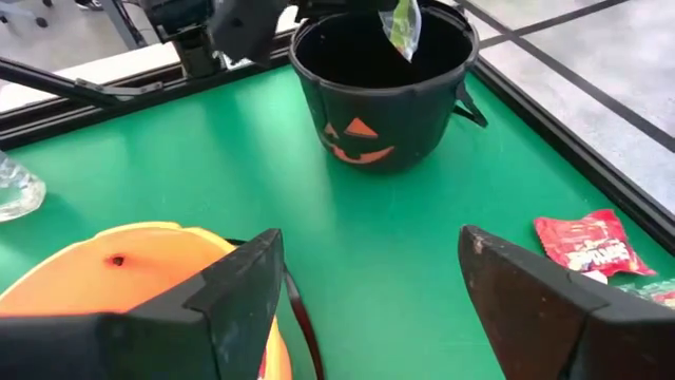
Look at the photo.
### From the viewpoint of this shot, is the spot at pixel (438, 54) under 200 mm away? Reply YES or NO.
NO

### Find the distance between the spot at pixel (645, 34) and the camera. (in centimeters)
194.4 cm or so.

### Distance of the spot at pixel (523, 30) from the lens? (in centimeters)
209.1 cm, roughly.

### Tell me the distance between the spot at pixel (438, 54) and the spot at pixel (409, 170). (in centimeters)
approx 13.4 cm

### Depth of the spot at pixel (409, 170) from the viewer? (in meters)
That's 0.401 m.

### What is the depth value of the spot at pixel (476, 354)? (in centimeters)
Looks like 27.8 cm.

